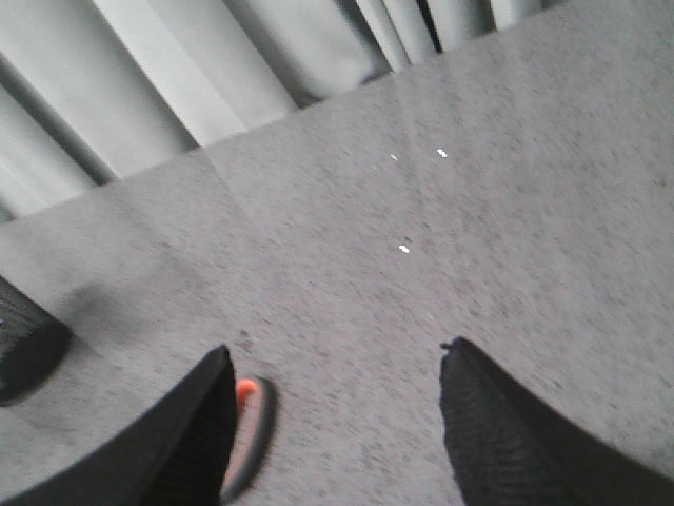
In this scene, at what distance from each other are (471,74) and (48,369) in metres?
0.448

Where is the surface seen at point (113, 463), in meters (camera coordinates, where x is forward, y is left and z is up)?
(0.071, 0.031, -0.030)

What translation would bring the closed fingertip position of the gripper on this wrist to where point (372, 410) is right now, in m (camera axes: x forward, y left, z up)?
(0.161, -0.016, -0.059)

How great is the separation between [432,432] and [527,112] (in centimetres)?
26.7

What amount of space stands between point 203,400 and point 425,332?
22.6 cm

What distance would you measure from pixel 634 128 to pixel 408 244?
16.8 centimetres

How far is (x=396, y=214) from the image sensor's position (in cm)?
38.5

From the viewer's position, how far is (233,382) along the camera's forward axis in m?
0.105

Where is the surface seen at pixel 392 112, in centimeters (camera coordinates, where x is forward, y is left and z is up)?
(49.4, -4.9, 12.4)

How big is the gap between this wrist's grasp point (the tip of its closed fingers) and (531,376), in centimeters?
17.1

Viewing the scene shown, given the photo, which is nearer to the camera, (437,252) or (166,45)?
(437,252)

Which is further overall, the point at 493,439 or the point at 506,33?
the point at 506,33

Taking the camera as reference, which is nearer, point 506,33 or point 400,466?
point 400,466

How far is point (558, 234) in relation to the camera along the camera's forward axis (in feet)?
1.020

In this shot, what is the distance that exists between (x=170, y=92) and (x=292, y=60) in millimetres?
140

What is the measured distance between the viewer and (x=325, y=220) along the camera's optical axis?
41.7 cm

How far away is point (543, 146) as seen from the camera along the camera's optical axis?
372 mm

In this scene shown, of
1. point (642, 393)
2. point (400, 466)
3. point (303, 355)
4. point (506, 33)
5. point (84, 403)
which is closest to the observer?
point (642, 393)

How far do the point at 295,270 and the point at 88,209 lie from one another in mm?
364

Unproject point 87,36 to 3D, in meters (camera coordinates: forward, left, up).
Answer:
(0.547, 0.266, 0.216)

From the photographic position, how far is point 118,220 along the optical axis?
0.571 meters

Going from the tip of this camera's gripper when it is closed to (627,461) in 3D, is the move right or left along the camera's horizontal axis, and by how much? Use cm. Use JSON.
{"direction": "right", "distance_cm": 3.7}

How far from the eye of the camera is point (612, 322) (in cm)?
25.9

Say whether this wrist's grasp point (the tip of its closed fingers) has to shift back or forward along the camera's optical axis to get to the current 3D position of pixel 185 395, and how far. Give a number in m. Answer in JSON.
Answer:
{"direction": "back", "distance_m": 0.028}

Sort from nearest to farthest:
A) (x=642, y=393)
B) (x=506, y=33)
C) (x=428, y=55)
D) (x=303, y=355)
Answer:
(x=642, y=393) → (x=303, y=355) → (x=506, y=33) → (x=428, y=55)

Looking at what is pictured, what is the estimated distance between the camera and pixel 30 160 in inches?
24.57

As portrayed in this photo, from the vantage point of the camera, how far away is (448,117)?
0.449 m
